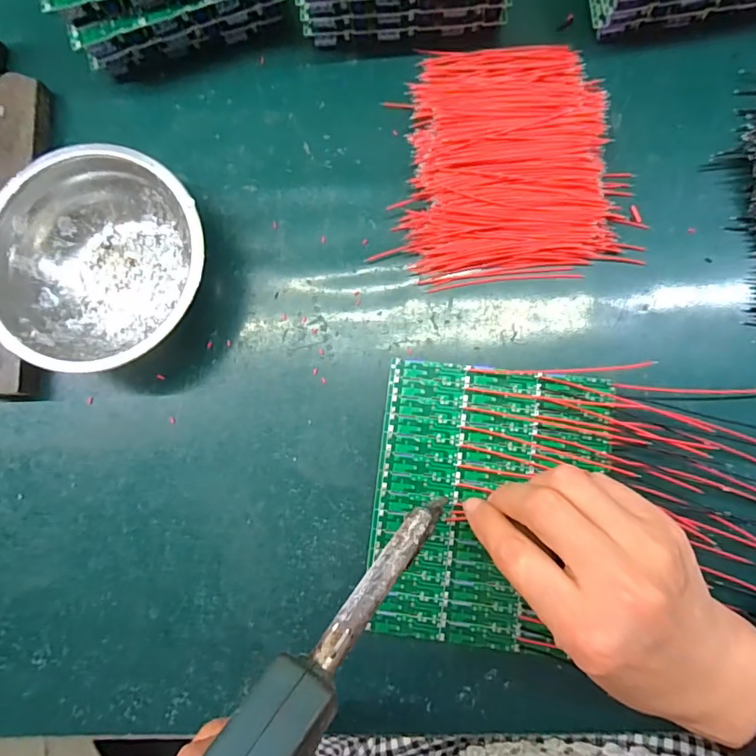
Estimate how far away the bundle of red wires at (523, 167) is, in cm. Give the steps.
Opposite edges: (368, 261), (641, 261)
True span ≈ 16.4 cm
Apparent span = 641 - 368 = 273 px
Focal length ≈ 500 px
Distance = focal length × true span / apparent span = 500 × 16.4 / 273 = 30.0 cm
